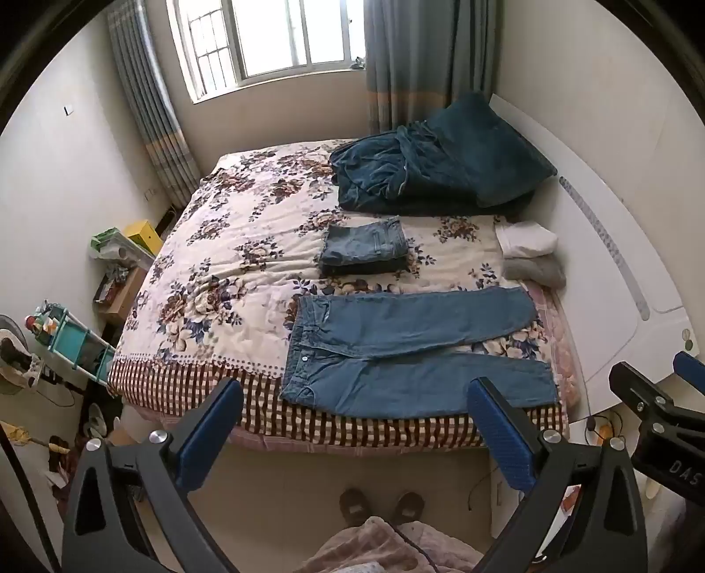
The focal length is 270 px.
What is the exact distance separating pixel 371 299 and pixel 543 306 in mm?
657

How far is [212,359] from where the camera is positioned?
30.17 inches

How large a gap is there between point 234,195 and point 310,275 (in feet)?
2.58

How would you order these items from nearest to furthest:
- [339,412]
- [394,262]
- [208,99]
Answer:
1. [339,412]
2. [394,262]
3. [208,99]

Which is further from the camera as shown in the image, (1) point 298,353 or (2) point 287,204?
(2) point 287,204

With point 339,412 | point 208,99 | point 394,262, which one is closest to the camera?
point 339,412

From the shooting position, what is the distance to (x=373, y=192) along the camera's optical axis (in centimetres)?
110.3

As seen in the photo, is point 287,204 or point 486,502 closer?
point 486,502

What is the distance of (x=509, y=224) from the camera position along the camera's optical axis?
1.03 metres

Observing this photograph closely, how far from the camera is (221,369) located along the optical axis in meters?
0.74

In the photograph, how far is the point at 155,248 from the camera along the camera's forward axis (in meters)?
1.62

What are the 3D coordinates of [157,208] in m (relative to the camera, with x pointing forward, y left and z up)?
(1.875, 1.778, 0.815)

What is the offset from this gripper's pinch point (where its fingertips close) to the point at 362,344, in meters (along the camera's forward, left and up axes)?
(0.641, -0.026, -0.098)

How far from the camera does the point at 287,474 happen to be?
3.072 ft

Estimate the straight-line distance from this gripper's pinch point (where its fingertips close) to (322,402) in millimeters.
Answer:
593

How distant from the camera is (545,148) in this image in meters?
0.86

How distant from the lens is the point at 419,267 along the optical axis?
3.117ft

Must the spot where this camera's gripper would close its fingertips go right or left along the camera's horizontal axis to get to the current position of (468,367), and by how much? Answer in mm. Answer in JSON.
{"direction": "right", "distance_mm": 333}

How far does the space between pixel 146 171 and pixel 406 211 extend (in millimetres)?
2217

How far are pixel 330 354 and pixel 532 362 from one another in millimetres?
637

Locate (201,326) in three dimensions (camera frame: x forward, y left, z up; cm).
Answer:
(84.1, 53.5, -9.7)

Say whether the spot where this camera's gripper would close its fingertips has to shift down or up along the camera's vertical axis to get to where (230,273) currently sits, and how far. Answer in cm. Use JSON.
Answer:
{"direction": "up", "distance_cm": 13.4}

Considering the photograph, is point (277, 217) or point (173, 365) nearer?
point (173, 365)

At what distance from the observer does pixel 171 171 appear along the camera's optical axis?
5.730 feet

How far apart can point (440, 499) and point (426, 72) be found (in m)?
2.31

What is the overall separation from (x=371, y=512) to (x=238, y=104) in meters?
2.55

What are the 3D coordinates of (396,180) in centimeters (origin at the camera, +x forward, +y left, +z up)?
(103.3, -17.7, 48.5)
